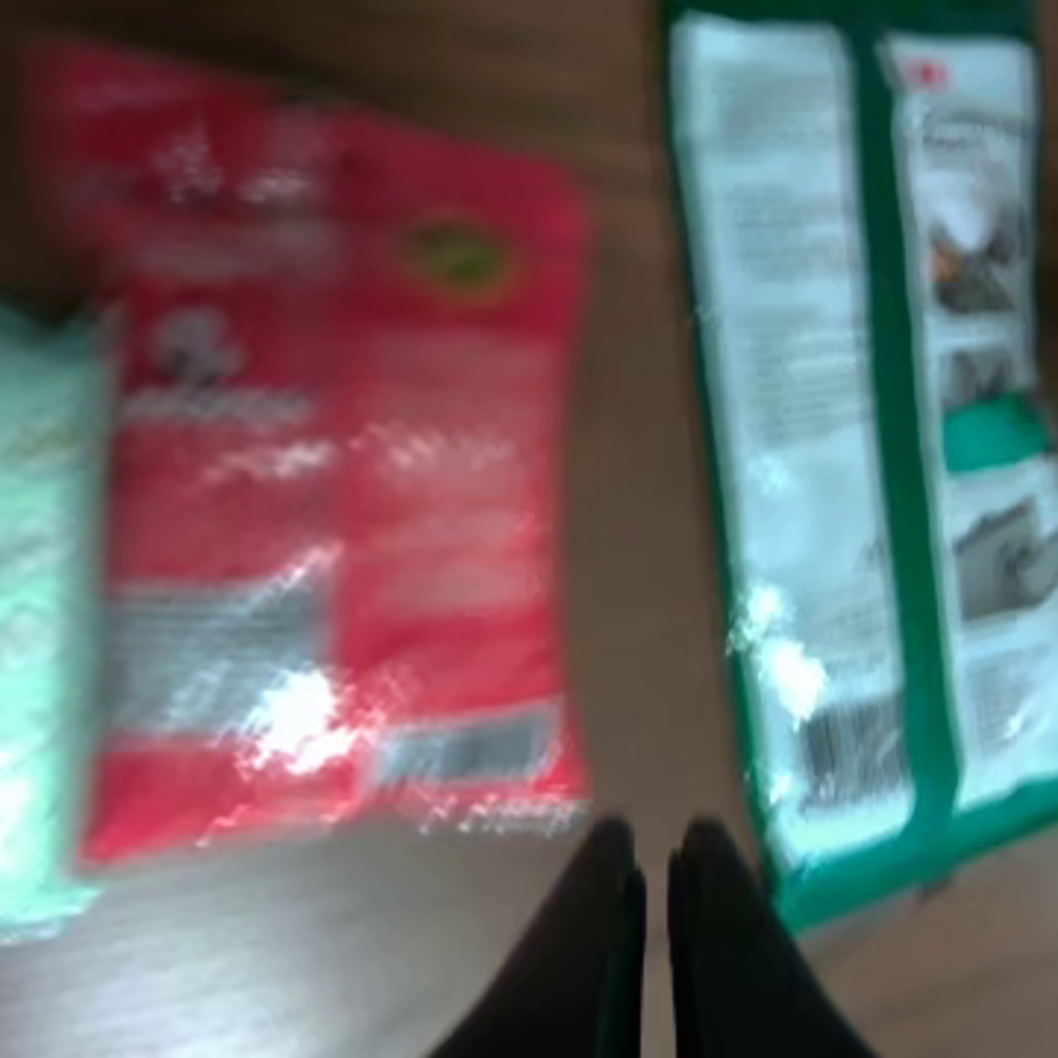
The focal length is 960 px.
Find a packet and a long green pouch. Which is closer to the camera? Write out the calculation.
Packet: pixel (336, 251), depth ≈ 20.0 cm
Long green pouch: pixel (853, 104), depth ≈ 27.0 cm
Depths: 20.0 < 27.0
Closer: packet
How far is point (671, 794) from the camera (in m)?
0.27
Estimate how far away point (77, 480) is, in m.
0.18
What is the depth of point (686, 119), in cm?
25.1
